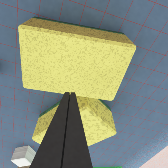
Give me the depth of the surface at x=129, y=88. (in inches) Approximately 6.5 inches.
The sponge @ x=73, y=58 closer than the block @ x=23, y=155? yep
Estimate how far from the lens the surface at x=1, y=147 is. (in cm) It's roughly 24.3 centimeters from the lens.
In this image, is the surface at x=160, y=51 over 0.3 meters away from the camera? nope
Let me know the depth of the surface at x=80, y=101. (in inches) Roughly 5.5 inches from the viewpoint.
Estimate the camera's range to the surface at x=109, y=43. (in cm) 9.7 centimeters from the camera.
